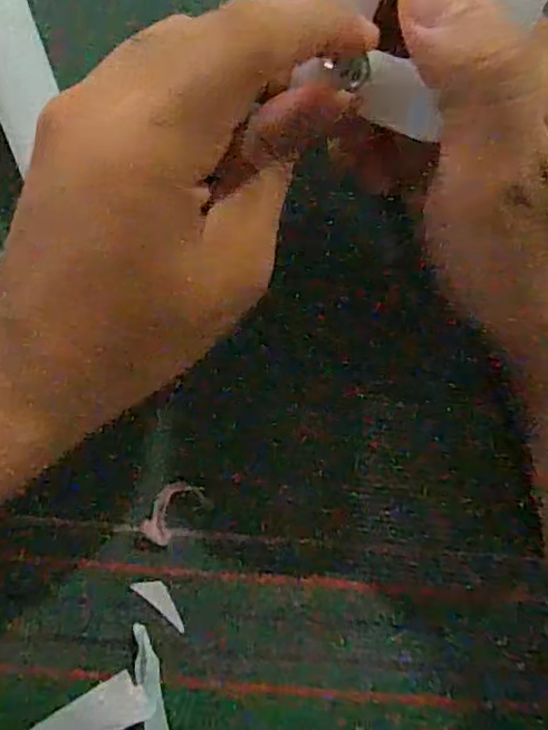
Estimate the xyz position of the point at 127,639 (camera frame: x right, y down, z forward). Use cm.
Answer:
(-6.3, 10.7, 28.8)

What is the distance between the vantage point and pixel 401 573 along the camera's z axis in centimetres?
30.1

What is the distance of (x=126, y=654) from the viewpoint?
290mm

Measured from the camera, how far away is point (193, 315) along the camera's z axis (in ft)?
0.619

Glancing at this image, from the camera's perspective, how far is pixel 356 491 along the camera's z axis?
0.978ft

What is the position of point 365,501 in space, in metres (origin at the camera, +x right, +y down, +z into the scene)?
(0.036, 0.053, 0.299)

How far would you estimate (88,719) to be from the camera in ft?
0.971

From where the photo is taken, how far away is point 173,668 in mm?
294

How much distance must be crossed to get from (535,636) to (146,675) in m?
0.154

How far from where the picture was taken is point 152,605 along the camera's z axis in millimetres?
286

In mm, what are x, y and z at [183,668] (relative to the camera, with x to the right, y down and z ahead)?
(-40, 119, 295)

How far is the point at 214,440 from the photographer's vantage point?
0.280 m

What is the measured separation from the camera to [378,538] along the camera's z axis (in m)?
0.301
